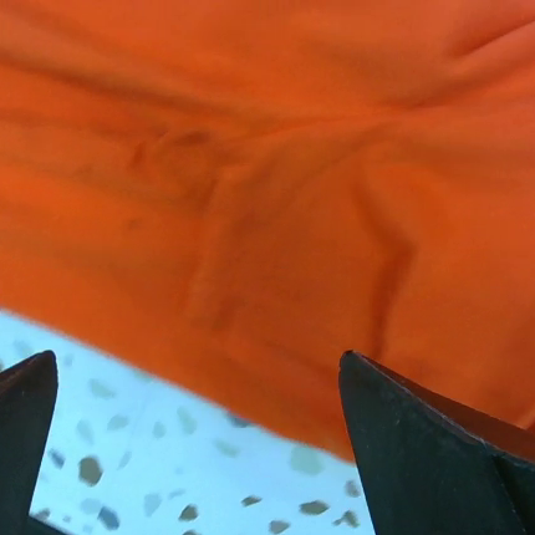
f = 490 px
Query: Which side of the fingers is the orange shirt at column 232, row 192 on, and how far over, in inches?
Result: right by 0.6 in
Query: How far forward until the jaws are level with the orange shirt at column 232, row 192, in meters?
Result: 0.091 m
